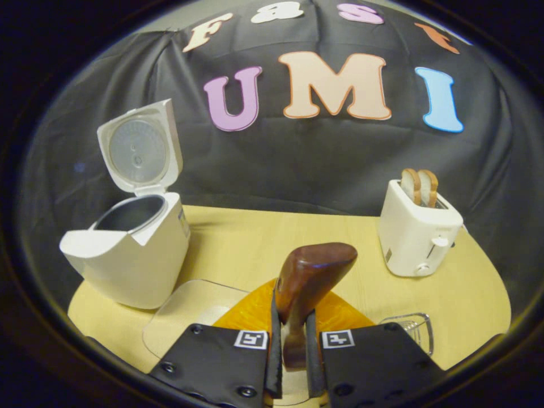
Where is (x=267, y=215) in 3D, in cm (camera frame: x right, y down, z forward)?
(-1.6, 4.0, 58.9)

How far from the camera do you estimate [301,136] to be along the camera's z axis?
1.895 feet

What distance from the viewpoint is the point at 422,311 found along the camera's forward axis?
7.44 inches

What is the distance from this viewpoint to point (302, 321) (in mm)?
84

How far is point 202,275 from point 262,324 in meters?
0.338

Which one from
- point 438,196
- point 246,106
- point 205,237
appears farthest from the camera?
point 246,106

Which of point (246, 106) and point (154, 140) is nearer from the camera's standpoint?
point (154, 140)

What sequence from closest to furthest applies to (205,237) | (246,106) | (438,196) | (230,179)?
(438,196), (205,237), (246,106), (230,179)

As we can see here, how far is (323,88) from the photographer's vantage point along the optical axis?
0.473m

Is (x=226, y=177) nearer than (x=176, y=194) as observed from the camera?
No

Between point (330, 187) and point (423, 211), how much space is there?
0.395 meters

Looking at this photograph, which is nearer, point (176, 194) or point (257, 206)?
point (176, 194)

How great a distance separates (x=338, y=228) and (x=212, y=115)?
0.666 metres

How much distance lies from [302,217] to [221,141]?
0.463 metres

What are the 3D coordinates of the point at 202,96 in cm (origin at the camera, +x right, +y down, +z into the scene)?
(-30.8, -50.8, 59.4)

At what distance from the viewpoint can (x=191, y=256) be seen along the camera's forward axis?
1.365 ft

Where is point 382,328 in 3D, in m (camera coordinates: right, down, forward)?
(0.050, 0.068, 0.054)

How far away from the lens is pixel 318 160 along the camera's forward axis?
0.595 metres

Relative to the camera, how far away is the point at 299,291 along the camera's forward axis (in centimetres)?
7.3

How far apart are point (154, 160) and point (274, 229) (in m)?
0.383

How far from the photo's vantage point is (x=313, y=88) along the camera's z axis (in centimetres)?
48.5

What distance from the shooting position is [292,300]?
0.077 m

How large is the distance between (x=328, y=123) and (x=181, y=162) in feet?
1.521
